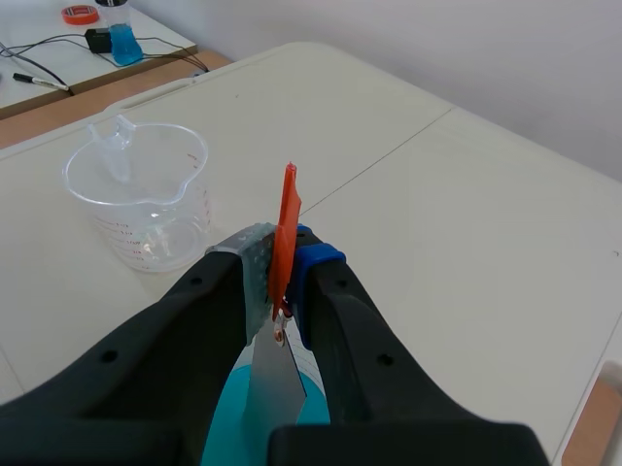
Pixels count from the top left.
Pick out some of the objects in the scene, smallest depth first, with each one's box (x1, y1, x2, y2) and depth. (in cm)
1. clear plastic measuring cup: [63, 116, 211, 272]; 31.5 cm
2. bottle with blue liquid: [96, 0, 143, 66]; 92.4 cm
3. black power adapter: [85, 28, 112, 53]; 94.0 cm

